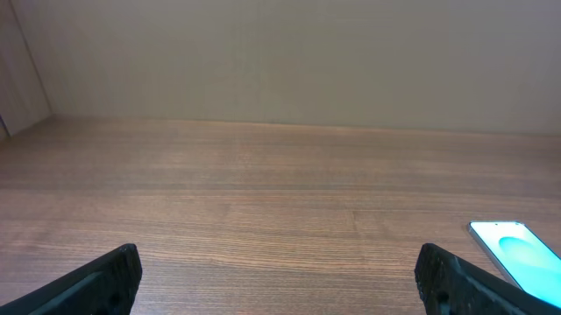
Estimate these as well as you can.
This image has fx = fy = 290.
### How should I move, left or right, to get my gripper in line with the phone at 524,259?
Right

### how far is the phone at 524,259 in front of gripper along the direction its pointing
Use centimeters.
15.5 centimetres

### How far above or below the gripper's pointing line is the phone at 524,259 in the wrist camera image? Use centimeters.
16.1 centimetres down

